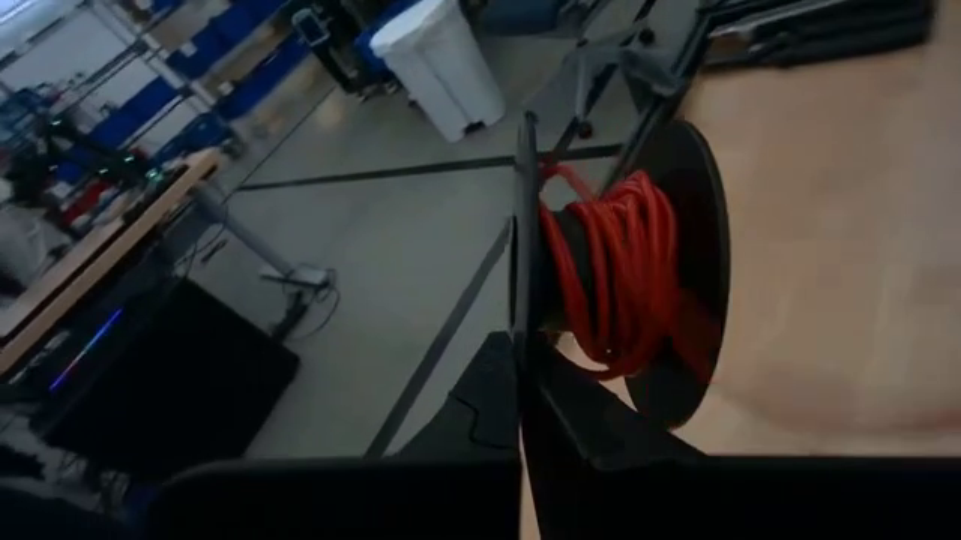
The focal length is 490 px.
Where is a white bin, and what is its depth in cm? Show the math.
Position in the image: (425, 45)
Edge pixels: (406, 86), (479, 51)
Size in pixels = sqrt((479 - 406)^2 + (86 - 51)^2) = 81 px
Actual size ≈ 38.6 cm
Distance from the camera = focal length * actual size / size in pixels = 490 * 38.6 / 81 = 233.5 cm
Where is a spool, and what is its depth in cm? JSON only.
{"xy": [676, 158], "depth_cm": 11.8}
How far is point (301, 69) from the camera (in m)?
4.921
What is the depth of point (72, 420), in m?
1.402
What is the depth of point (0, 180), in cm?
208.6
